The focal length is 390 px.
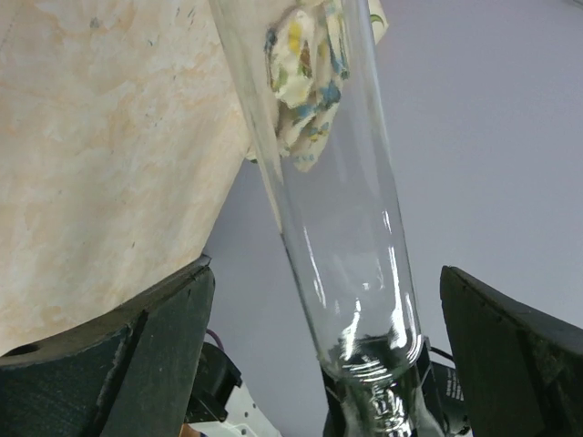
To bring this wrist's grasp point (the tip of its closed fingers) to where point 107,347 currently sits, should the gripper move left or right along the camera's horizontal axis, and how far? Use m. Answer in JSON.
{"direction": "left", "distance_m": 0.049}

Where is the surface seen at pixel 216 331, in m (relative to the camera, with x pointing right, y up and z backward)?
(-0.152, -0.232, -0.818)

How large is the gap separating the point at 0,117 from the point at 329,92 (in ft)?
0.55

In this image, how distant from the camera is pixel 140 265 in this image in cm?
47.1

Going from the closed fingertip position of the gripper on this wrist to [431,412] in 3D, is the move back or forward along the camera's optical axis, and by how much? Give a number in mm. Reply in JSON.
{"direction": "forward", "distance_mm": 98}

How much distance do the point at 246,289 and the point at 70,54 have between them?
0.62 metres

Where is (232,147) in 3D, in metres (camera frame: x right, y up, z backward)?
(-0.086, 0.106, -0.595)

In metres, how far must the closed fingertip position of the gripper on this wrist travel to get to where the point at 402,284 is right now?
0.06

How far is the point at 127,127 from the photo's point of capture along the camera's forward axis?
0.31 metres

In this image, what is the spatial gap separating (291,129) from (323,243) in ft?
0.17

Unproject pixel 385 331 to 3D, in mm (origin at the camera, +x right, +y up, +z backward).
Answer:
(48, -58, -198)

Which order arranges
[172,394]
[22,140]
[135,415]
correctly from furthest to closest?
[22,140] → [172,394] → [135,415]

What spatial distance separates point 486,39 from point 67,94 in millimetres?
700

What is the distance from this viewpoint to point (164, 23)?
289 mm

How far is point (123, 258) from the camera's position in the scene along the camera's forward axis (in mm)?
418

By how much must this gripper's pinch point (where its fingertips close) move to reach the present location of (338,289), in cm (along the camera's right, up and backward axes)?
(0.9, -1.4, -3.4)

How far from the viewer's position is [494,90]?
2.257ft

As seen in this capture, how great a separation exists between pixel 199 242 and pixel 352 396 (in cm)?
48.7

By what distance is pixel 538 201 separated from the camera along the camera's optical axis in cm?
70.1

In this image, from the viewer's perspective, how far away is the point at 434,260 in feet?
2.43

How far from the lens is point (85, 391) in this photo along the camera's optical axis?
7.3cm

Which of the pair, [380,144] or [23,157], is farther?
[23,157]

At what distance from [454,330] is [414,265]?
652mm

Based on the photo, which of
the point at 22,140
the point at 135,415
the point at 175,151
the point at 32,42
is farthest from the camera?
the point at 175,151

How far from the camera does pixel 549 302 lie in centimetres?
72.0

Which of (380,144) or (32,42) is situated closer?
(380,144)

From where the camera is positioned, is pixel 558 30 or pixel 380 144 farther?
pixel 558 30
